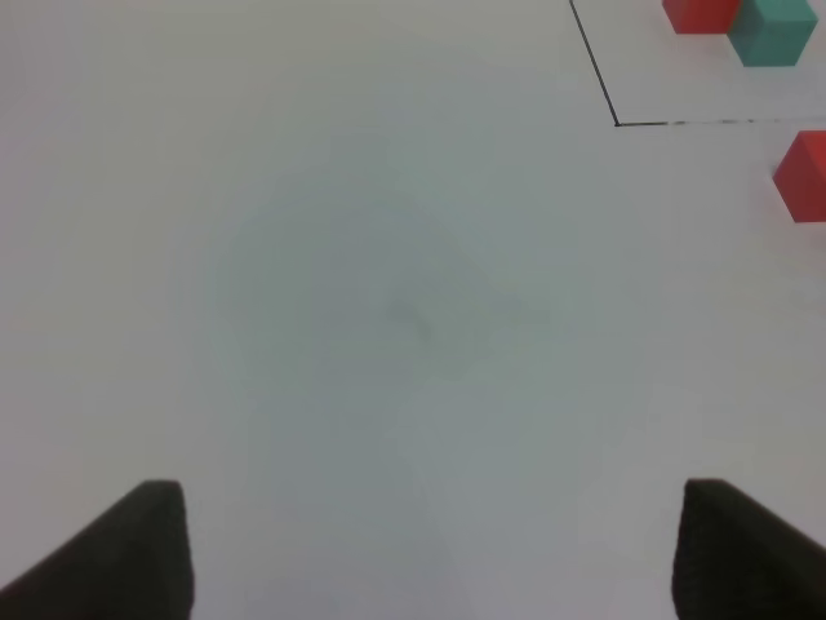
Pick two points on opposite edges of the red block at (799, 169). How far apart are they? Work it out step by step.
Actual size ≈ 5.0 cm
Opposite edges: (799, 132), (799, 222)
Size in pixels = 222 − 132 = 90 px
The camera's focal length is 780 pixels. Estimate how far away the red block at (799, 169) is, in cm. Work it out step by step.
Depth = focal length × actual size / size in pixels = 780 × 5.0 / 90 = 43.3 cm
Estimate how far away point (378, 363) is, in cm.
38.0
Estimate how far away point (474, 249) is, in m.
0.42
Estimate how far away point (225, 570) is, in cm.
32.0
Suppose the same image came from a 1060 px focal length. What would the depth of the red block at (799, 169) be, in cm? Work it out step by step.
Depth = focal length × actual size / size in pixels = 1060 × 5.0 / 90 = 58.9 cm
